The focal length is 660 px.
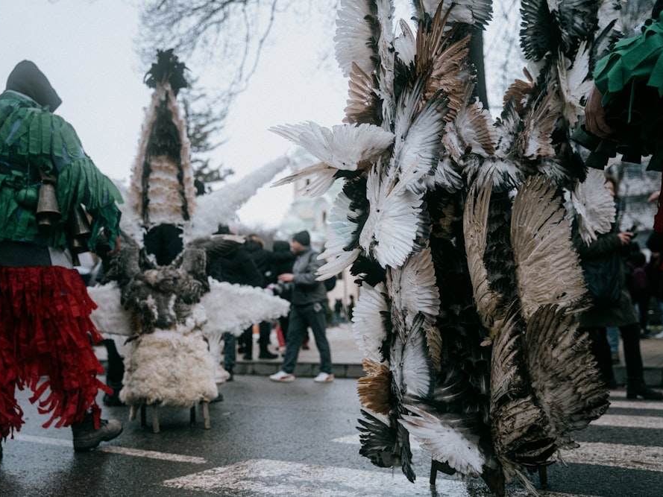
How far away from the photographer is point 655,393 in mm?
5596

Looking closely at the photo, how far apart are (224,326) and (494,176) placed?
299 cm

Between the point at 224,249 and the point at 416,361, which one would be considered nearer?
the point at 416,361

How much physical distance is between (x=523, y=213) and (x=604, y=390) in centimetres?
65

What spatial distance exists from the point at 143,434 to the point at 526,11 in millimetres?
3423

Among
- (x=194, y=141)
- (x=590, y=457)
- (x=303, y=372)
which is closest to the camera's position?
(x=590, y=457)

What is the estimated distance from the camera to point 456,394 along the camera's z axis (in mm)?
2138

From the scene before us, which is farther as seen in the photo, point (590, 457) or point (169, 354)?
point (169, 354)

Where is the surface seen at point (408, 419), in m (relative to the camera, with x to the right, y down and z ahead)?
(0.24, 0.54, 2.10)

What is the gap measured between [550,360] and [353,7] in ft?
4.44

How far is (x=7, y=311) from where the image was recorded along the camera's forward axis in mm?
3450

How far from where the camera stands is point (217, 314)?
4767 mm

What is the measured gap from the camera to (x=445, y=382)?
85.0 inches

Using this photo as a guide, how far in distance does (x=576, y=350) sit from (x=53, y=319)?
104 inches

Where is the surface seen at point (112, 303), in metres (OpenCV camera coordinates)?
(-1.51, 0.38, 4.57)

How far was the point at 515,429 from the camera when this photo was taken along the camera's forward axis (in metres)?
2.06

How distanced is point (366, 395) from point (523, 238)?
755 millimetres

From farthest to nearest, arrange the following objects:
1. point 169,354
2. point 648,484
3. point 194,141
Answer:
point 194,141
point 169,354
point 648,484

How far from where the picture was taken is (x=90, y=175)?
364 centimetres

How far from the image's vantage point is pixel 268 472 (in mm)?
3076

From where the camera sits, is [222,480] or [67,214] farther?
[67,214]

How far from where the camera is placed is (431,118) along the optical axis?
2116 mm

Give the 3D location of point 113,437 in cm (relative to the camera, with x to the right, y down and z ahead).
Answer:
(-127, 110, 387)
